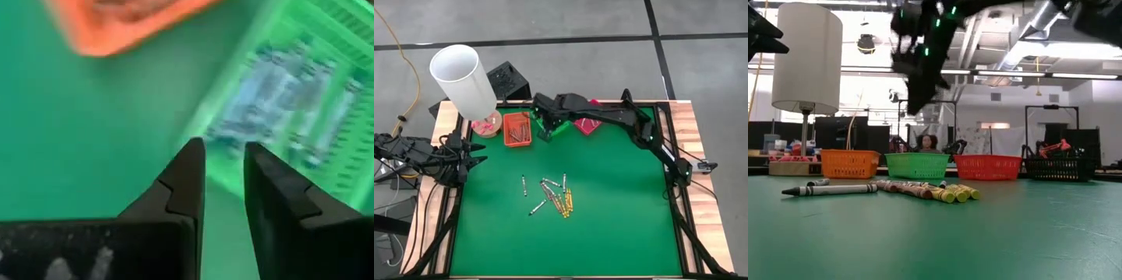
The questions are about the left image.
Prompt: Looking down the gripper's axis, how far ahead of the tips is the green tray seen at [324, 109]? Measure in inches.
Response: 5.5 inches

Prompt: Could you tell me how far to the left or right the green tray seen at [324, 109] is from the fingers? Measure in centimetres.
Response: Right by 9.0 centimetres

